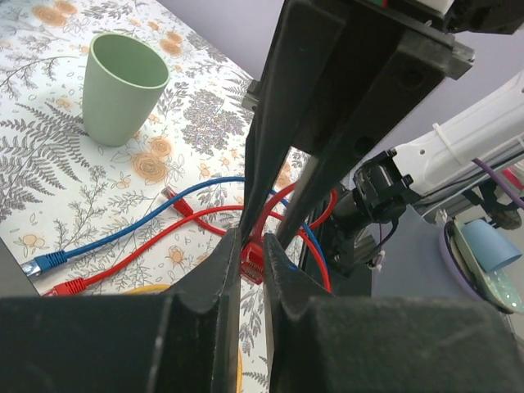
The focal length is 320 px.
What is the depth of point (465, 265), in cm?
68.1
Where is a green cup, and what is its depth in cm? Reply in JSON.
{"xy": [123, 83], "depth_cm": 29.3}
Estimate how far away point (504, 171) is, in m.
1.278
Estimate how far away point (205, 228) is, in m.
0.388
